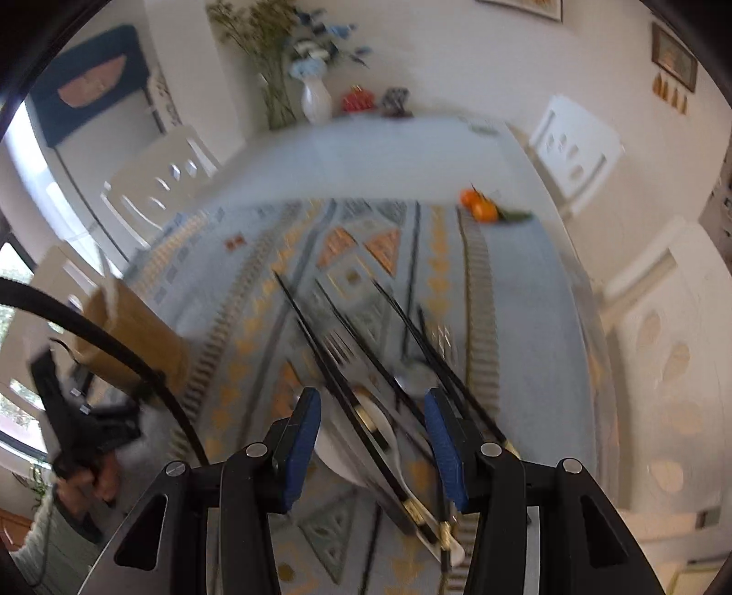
Now find how far the point located at <333, 455> is from the spot at <404, 447>. Round it. Answer in a sentence. Answer: A straight line from the spot at <404, 447> to the point located at <333, 455> would be 6cm long.
Depth estimate for the spot at <132, 235>, please. Round it. Answer in a sentence. Answer: The camera is separated from the spot at <132, 235> by 49cm.
Looking at this photo, what's the depth of the patterned tablecloth located at <526, 298>? Round it. Answer in a sentence. Answer: Relative to the camera, the patterned tablecloth located at <526, 298> sits at a depth of 27cm.
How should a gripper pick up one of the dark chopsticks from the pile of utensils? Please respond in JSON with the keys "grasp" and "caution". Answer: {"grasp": "Close the jaws across the thin shaft of a chopstick that lies on top of the pile, near its middle.", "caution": "Lift slowly so that the neighbouring utensils are not dragged along."}
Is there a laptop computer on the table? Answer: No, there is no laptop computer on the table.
Estimate depth: the point located at <333, 455>. Round it. Answer in a sentence. Answer: The image puts the point located at <333, 455> at a depth of 21cm.
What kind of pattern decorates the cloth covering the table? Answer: The cloth is decorated with stripes and geometric shapes, including triangles.
